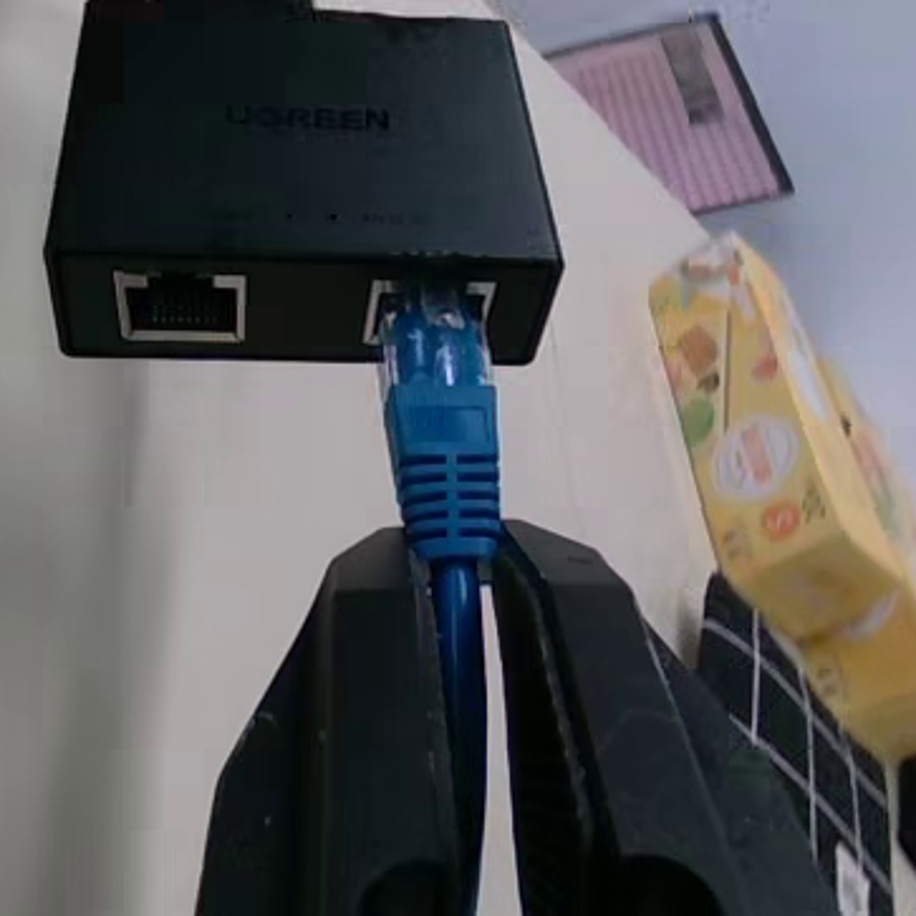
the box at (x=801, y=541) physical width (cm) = 7.2
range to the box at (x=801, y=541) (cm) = 42.7
